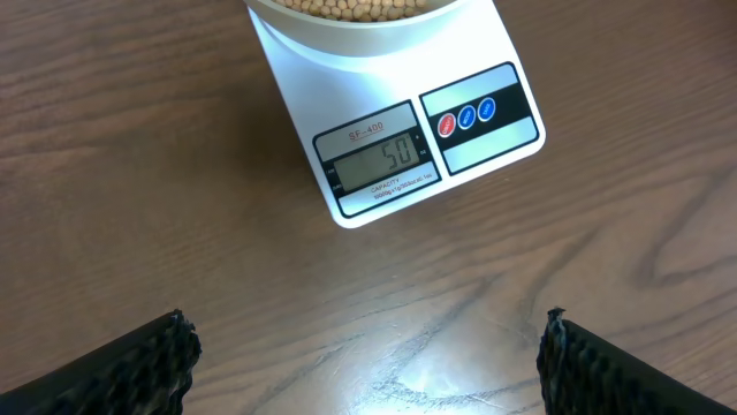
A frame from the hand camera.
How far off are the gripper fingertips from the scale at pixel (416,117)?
6.7 in
